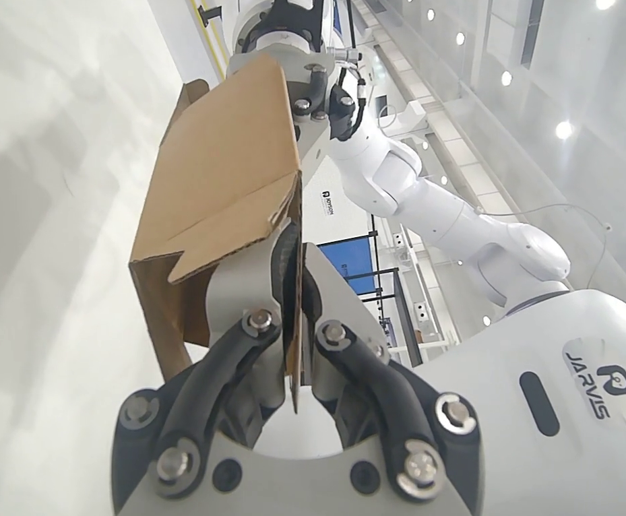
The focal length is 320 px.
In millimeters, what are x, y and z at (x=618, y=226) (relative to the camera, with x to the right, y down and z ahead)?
(3517, -365, 3649)

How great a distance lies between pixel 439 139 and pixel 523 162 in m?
1.63

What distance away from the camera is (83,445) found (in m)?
0.22

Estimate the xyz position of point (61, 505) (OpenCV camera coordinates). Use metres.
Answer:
(-0.166, 0.164, 0.195)

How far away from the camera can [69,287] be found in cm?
23.5

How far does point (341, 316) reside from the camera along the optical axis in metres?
0.09

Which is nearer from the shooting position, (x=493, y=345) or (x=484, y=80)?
(x=493, y=345)

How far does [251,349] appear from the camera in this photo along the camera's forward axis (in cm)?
8.2

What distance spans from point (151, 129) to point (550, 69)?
207.18 inches

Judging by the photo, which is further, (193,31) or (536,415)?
(193,31)

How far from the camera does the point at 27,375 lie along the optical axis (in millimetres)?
190

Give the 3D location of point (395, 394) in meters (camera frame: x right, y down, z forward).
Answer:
(0.018, 0.030, 0.072)

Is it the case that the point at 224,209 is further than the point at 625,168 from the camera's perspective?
No

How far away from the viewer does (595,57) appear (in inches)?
131.86

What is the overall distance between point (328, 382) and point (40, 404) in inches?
8.73

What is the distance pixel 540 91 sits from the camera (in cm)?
418.7

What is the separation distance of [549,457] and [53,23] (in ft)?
2.08

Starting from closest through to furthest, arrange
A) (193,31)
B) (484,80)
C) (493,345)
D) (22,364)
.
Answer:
(22,364) < (493,345) < (193,31) < (484,80)

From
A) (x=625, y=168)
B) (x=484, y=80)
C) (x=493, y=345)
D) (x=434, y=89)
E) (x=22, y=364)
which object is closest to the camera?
(x=22, y=364)

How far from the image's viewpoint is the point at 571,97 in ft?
12.41

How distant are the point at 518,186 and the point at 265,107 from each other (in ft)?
19.39

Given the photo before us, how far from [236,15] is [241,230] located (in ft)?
0.90

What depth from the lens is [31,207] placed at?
211 mm
